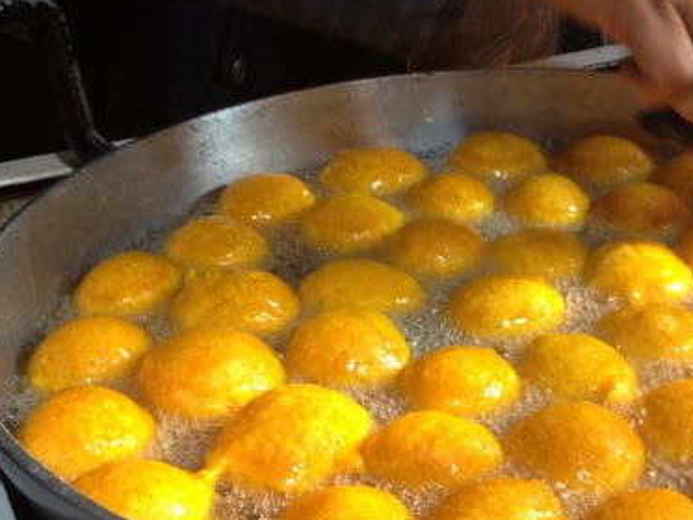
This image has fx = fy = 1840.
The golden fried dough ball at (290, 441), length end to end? I'd guess 69mm.
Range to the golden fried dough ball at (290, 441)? About 726mm from the camera.
